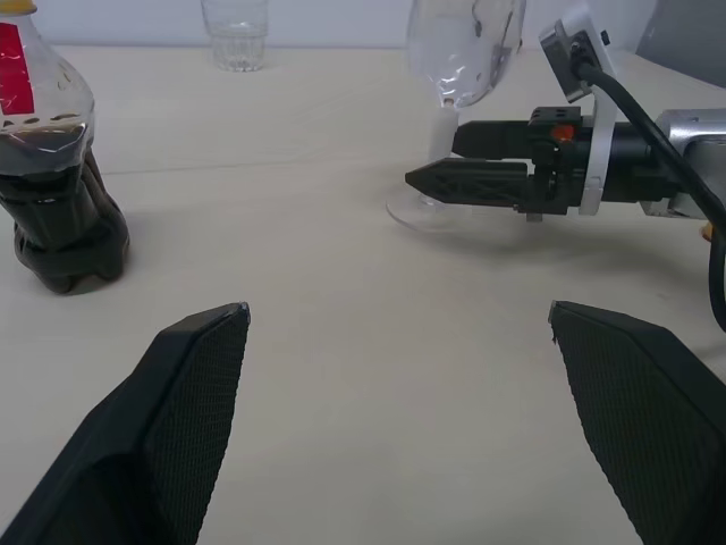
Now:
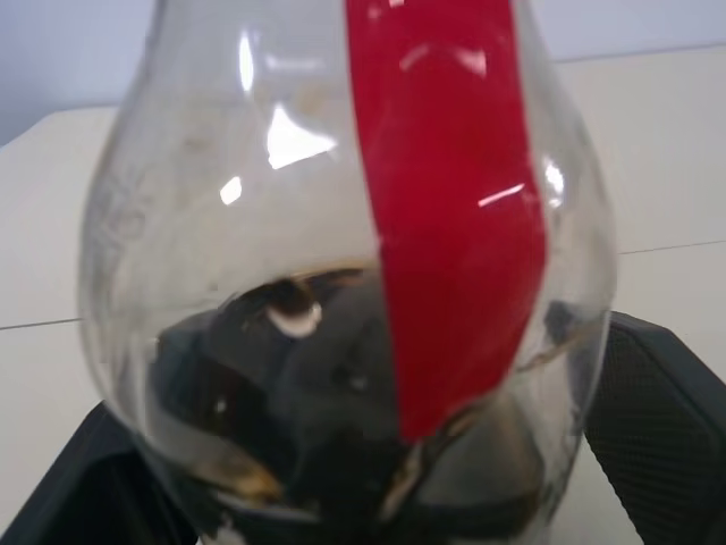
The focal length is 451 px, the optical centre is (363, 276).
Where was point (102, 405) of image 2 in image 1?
out of view
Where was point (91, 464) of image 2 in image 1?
on the gripper
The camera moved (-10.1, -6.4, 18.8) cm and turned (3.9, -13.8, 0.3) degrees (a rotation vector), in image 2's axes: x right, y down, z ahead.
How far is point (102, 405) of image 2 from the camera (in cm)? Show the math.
In image 1: out of view, so can't triangulate
Depth ≈ 7.5 cm
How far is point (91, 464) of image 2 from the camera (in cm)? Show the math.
In image 1: it moves with the camera, so can't triangulate
Depth ≈ 6.1 cm
